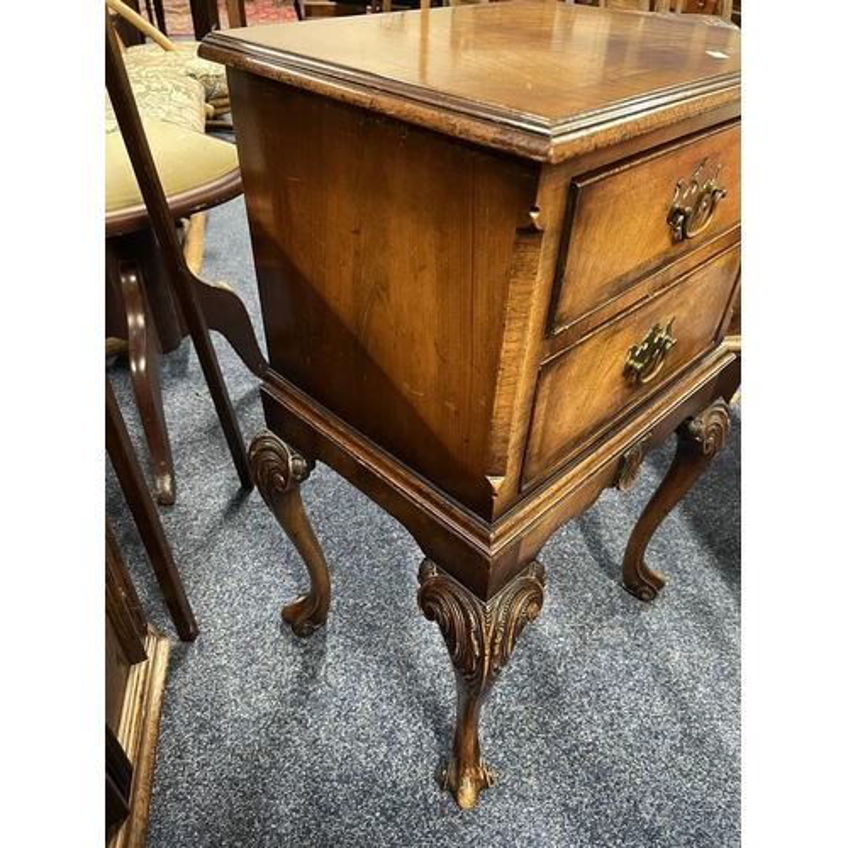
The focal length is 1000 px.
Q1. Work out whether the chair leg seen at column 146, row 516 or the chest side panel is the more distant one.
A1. the chair leg

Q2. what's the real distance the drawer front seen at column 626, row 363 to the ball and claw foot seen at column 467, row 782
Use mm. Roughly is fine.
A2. approx. 549 mm

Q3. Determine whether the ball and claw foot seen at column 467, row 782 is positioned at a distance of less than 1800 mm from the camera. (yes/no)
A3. yes

